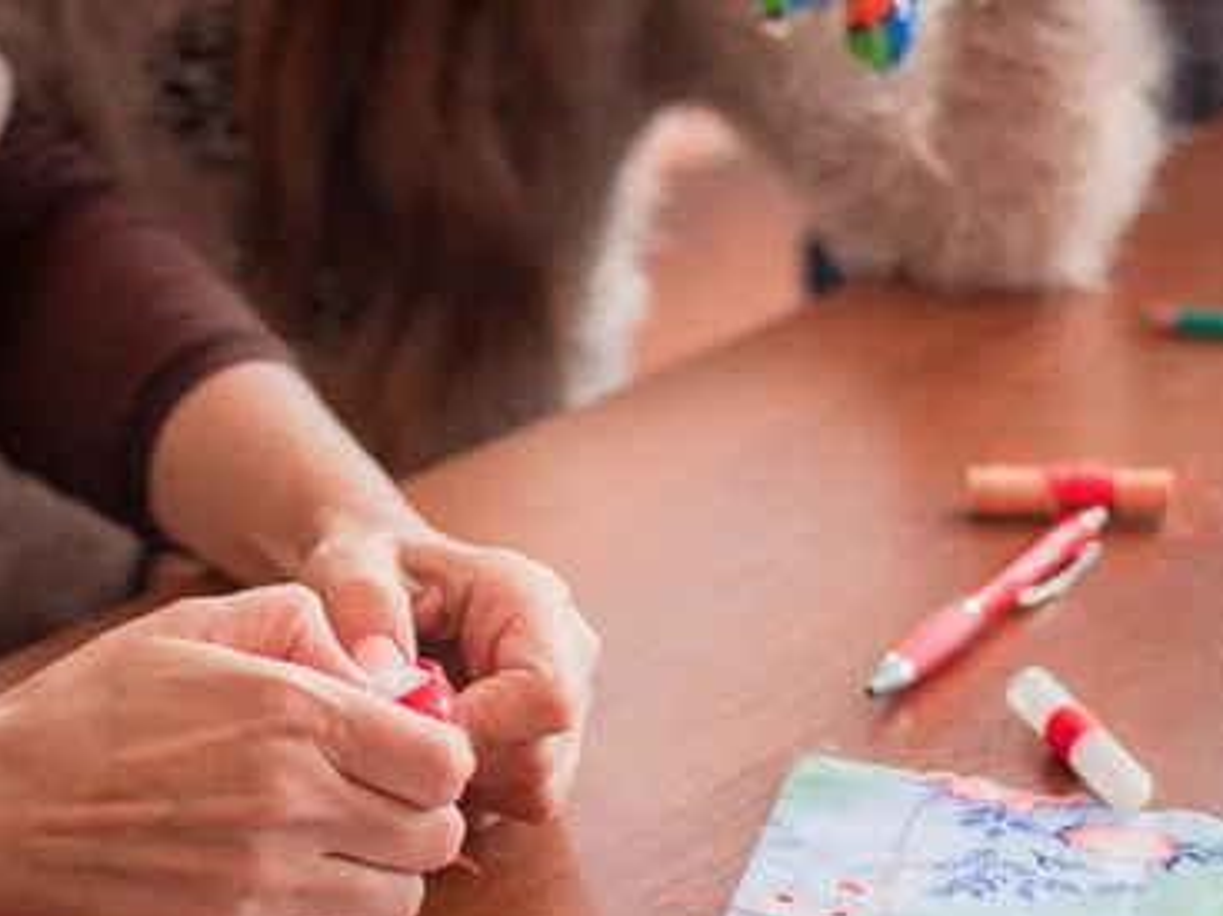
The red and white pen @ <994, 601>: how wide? about 1 centimeter
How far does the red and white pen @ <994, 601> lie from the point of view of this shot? about 117 centimeters
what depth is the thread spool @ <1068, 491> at about 123 centimeters
